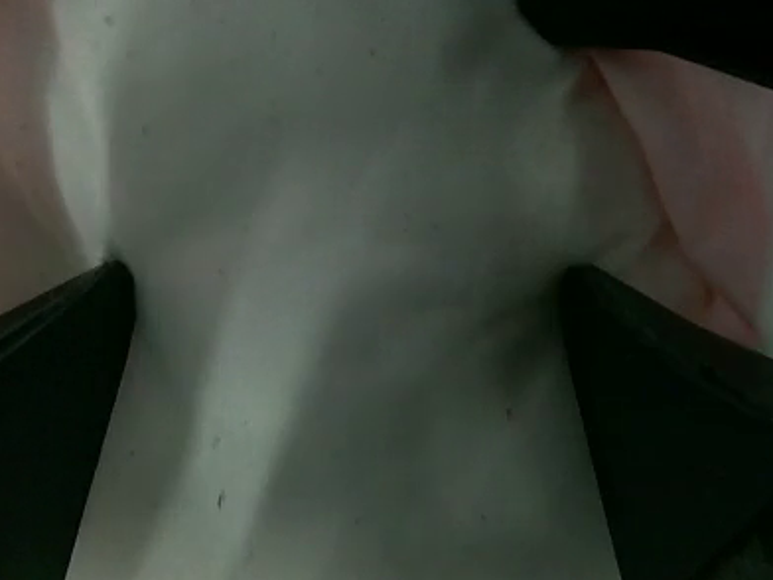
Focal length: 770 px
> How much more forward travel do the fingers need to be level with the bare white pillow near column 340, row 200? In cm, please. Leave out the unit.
0.5
